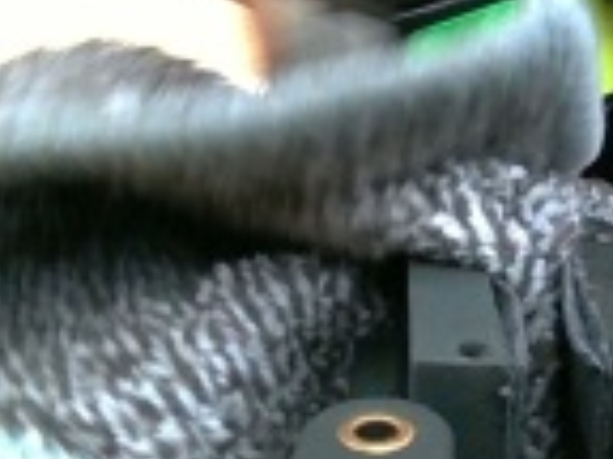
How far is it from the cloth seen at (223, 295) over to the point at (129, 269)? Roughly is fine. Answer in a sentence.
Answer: I get 1 cm.
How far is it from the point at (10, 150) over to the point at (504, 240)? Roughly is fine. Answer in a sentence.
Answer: I get 5 cm.
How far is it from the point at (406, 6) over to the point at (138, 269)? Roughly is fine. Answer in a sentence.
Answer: I get 4 cm.
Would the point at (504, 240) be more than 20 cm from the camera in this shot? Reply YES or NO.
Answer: NO.
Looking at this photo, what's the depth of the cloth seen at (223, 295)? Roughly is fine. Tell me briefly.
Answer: Looks like 10 cm.
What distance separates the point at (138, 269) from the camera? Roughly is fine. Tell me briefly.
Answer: 10 cm or so.
